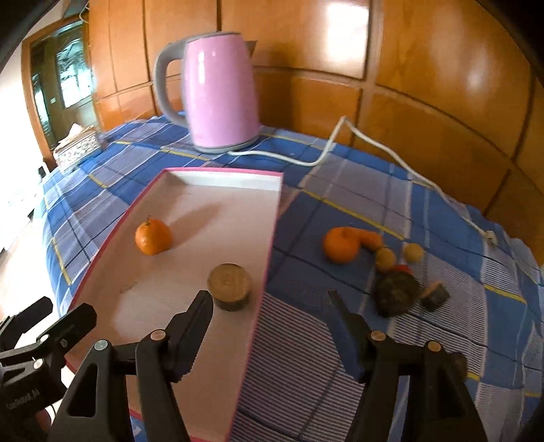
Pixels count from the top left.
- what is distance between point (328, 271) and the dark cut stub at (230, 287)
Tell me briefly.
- That's roughly 10.4 cm.
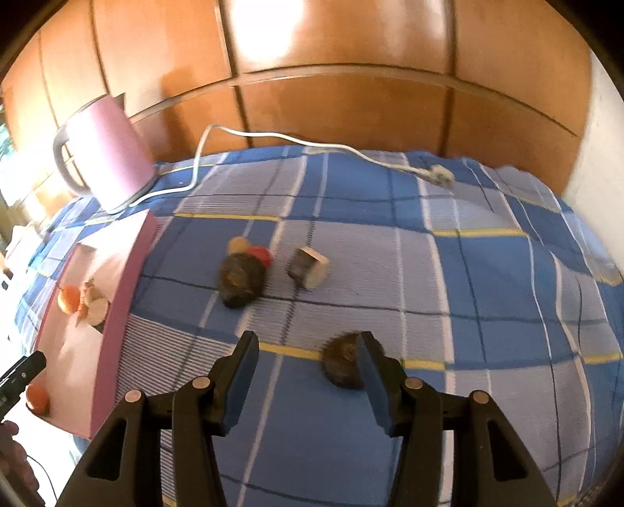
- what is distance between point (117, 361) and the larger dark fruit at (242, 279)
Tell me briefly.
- That's roughly 15.1 cm.
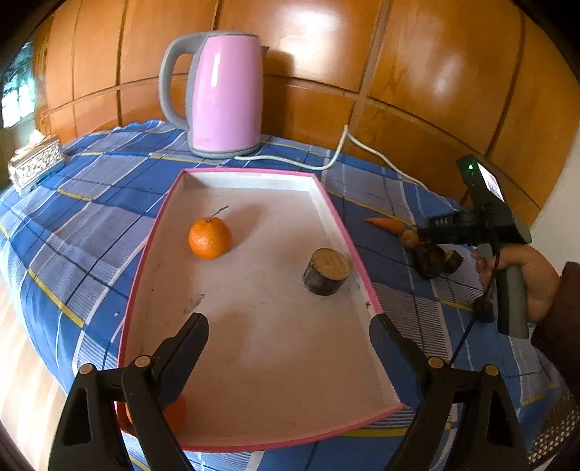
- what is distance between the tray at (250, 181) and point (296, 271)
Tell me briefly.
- That's roughly 15.3 cm.
